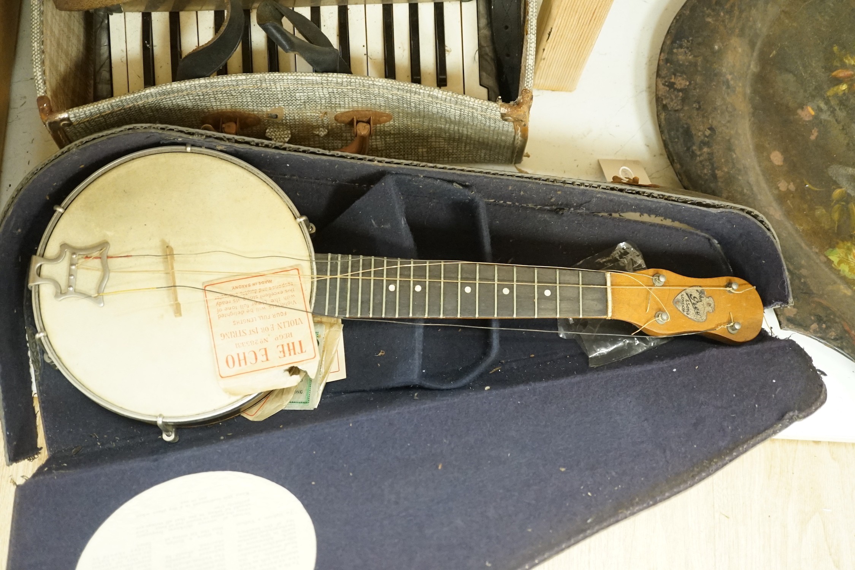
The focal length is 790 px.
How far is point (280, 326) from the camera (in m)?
0.548
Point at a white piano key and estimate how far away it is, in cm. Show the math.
Pixel: (118, 54)
Opposite edges: (116, 14), (119, 94)
Size in the image = √((119 - 116)² + (94 - 14)²) = 80 px
Actual size ≈ 6.5 cm
Depth = focal length × actual size / size in the image = 790 × 6.5 / 80 = 64.2 cm
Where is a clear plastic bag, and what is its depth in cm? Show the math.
Pixel: (605, 327)
Opposite edges: (603, 364), (618, 243)
Size in the image = √((618 - 603)² + (364 - 243)²) = 122 px
Actual size ≈ 9.3 cm
Depth = focal length × actual size / size in the image = 790 × 9.3 / 122 = 60.2 cm
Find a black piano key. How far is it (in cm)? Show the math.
Pixel: (102, 56)
Opposite edges: (100, 8), (103, 98)
Size in the image = √((103 - 100)² + (98 - 8)²) = 90 px
Actual size ≈ 7.4 cm
Depth = focal length × actual size / size in the image = 790 × 7.4 / 90 = 65.0 cm
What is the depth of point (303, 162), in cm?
57.9
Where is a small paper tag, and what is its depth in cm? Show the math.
Pixel: (260, 322)
Opposite edges: (208, 315), (314, 331)
Size in the image = √((314 - 208)² + (331 - 315)²) = 107 px
Actual size ≈ 7.4 cm
Depth = focal length × actual size / size in the image = 790 × 7.4 / 107 = 54.6 cm
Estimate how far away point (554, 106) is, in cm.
70.6
